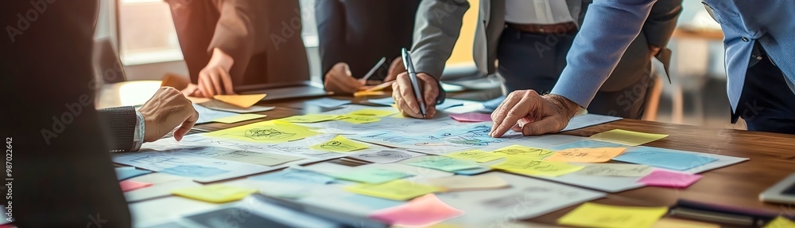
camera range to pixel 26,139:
1024 millimeters
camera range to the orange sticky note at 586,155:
1423 millimeters
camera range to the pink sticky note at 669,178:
1289 millimeters
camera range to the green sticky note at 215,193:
1229 millimeters
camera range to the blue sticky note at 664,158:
1404 millimeters
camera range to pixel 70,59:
1013 millimeters
